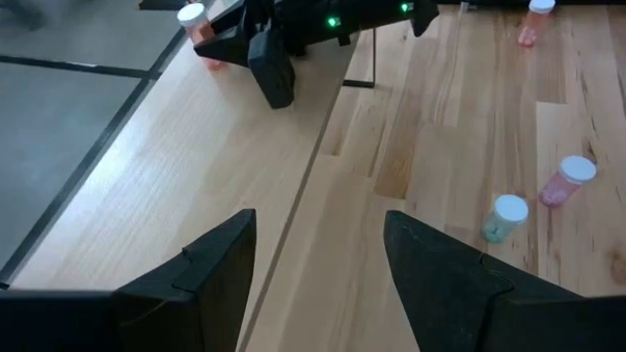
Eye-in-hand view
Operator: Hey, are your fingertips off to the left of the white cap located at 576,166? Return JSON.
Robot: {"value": true}
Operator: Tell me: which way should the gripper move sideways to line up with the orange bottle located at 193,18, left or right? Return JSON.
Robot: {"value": "left"}
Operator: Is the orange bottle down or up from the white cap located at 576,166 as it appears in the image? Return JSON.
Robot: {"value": "up"}
